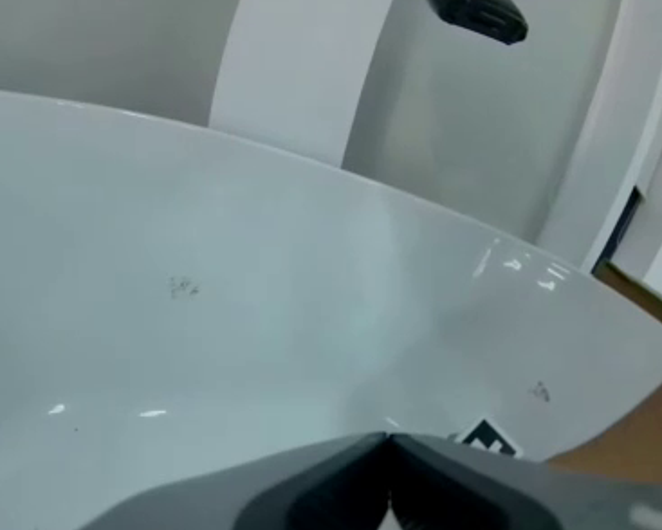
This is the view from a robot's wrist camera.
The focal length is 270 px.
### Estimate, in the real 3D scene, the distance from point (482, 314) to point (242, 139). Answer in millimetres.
475 millimetres

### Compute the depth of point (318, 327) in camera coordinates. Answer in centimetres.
44.3 centimetres

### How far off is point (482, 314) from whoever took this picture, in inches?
17.3 inches

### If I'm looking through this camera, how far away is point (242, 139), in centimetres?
34.4 centimetres

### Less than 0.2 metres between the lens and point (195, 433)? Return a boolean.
false

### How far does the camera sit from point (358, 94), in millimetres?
382 millimetres

